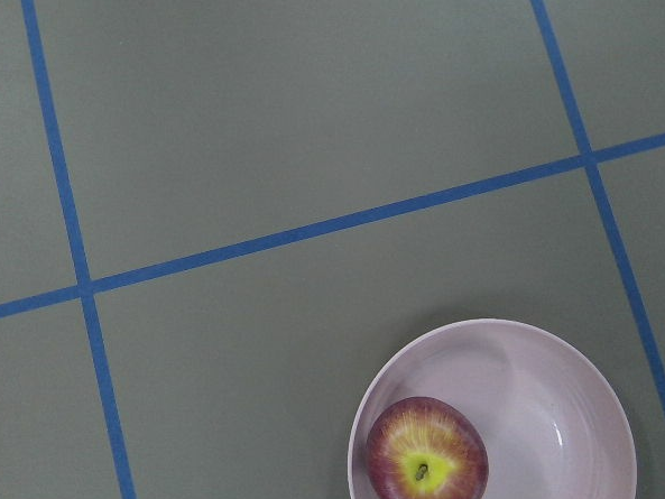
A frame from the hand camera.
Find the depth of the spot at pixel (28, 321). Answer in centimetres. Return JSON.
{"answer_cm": 39.0}
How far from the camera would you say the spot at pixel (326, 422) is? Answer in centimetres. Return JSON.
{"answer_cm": 38.5}
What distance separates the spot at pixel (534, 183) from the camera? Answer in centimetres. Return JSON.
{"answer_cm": 41.0}
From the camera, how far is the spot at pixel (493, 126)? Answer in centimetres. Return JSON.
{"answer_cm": 41.5}
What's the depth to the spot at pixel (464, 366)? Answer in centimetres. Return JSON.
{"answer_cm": 38.7}
